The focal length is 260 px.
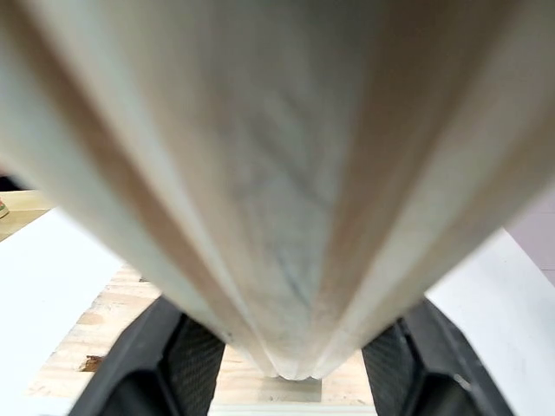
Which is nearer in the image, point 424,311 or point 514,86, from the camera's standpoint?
point 514,86

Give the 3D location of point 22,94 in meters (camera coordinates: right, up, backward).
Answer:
(-0.035, 0.018, -0.034)

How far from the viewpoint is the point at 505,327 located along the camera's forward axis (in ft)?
0.702

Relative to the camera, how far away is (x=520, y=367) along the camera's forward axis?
7.38 inches

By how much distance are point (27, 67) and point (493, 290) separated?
0.319 metres

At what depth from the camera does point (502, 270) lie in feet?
0.860

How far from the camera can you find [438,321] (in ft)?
0.198

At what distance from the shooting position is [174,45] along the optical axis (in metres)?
0.033

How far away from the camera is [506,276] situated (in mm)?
257

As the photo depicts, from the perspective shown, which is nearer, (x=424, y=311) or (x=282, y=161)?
(x=282, y=161)

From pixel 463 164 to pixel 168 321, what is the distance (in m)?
0.066

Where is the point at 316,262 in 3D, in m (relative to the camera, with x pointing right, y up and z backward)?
(0.006, -0.007, -0.051)

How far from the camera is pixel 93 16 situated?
32mm

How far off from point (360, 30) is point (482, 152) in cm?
2.4

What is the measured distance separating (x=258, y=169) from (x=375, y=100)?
0.74 inches

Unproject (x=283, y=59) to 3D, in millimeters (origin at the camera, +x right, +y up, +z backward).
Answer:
(0, 21, -32)

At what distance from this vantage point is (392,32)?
0.099ft

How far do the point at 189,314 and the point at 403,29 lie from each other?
6.7 centimetres

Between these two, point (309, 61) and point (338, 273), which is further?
point (338, 273)

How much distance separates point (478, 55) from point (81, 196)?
0.058 metres

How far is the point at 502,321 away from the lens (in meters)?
0.218
